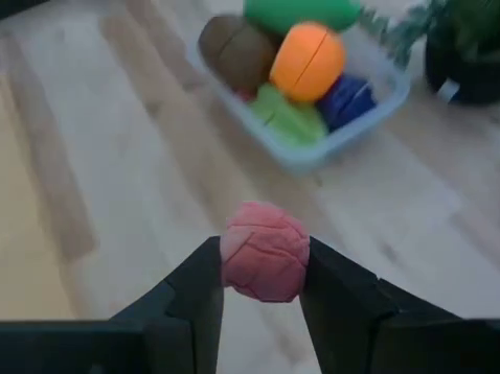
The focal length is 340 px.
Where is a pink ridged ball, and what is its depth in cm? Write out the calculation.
Location: (265, 252)
Endpoints: (255, 299), (272, 205)
Size in pixels = sqrt((272 - 255)^2 + (299 - 205)^2) = 96 px
Physical size: about 2.6 cm
Depth = focal length * physical size / size in pixels = 340 * 2.6 / 96 = 9.2 cm
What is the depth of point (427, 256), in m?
0.24
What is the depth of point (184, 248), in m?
0.27
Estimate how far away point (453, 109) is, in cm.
30.1
